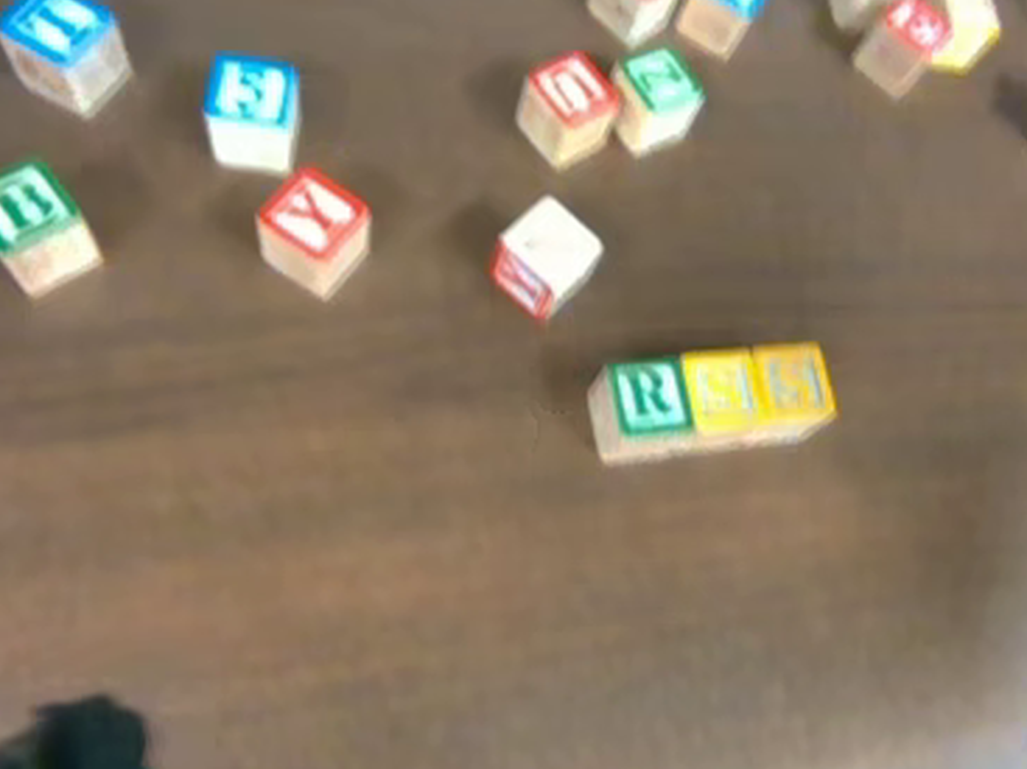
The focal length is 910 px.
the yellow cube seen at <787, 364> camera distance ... 0.365 metres
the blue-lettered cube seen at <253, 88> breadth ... 0.034 metres
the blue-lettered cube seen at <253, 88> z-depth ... 0.352 metres
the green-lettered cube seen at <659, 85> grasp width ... 0.037 metres
